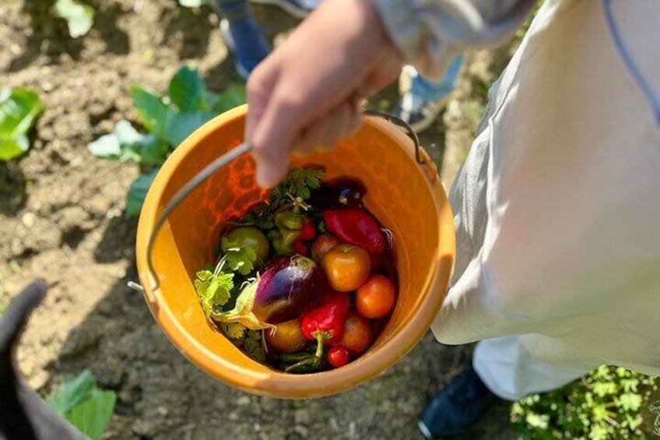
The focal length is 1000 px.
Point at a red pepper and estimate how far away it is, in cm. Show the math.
Position in the image: (326, 322)
Endpoints: (316, 356), (340, 293)
Size in the image = sqrt((340 - 316)**2 + (356 - 293)**2) = 67 px
Actual size ~ 7.2 cm
Distance = focal length * actual size / size in the image = 1000 * 7.2 / 67 = 107.5 cm
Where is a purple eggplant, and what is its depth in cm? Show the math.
Position in the image: (278, 293)
Endpoints: (219, 322), (320, 268)
Size in the image = sqrt((320 - 219)**2 + (322 - 268)**2) = 115 px
Actual size ~ 12.2 cm
Distance = focal length * actual size / size in the image = 1000 * 12.2 / 115 = 106.1 cm
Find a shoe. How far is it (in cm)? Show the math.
Position in the image: (457, 406)
Endpoints: (423, 434), (485, 385)
Size in the image = sqrt((485 - 423)**2 + (434 - 385)**2) = 79 px
Actual size ~ 11.1 cm
Distance = focal length * actual size / size in the image = 1000 * 11.1 / 79 = 140.5 cm
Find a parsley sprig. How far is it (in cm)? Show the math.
Position in the image: (285, 195)
Endpoints: (243, 223), (322, 170)
Size in the image = sqrt((322 - 243)**2 + (223 - 170)**2) = 95 px
Actual size ~ 10.7 cm
Distance = focal length * actual size / size in the image = 1000 * 10.7 / 95 = 112.6 cm
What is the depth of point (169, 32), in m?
1.704
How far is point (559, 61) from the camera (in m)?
0.849
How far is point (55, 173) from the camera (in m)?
1.572
